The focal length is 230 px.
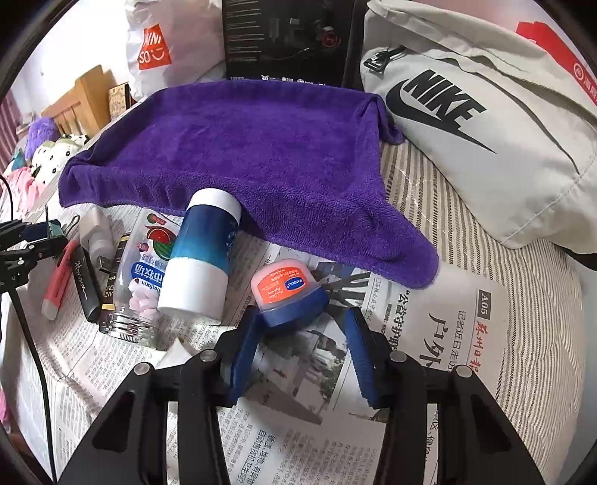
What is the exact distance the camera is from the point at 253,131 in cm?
21.1

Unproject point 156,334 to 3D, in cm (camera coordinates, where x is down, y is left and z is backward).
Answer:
(4.3, 7.9, -10.0)

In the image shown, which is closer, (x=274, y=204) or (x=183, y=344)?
(x=183, y=344)

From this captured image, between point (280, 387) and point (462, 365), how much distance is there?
8.7 centimetres

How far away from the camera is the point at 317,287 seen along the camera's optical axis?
11.2 cm

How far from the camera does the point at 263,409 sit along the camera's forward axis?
0.096m

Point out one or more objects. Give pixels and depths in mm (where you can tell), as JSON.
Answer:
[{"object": "blue-and-white bottle", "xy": [200, 261], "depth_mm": 103}, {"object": "small blue jar", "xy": [289, 295], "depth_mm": 107}, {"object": "clear bottle", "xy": [140, 284]}]

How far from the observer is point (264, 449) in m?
0.083

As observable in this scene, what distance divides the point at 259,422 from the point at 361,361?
2.48 inches

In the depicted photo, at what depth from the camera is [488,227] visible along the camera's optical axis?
163mm

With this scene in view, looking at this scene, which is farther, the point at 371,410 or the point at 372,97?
the point at 372,97

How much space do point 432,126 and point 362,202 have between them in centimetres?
14.7

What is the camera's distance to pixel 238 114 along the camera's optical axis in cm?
23.3

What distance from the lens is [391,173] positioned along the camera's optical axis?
0.195 m

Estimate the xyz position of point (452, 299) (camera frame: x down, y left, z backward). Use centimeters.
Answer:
(3.0, -9.7, -12.4)

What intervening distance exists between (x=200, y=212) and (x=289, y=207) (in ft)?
0.165

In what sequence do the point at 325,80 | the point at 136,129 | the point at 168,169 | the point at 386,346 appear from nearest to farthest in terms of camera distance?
the point at 386,346 < the point at 168,169 < the point at 136,129 < the point at 325,80

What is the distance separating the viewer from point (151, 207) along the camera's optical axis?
156 mm
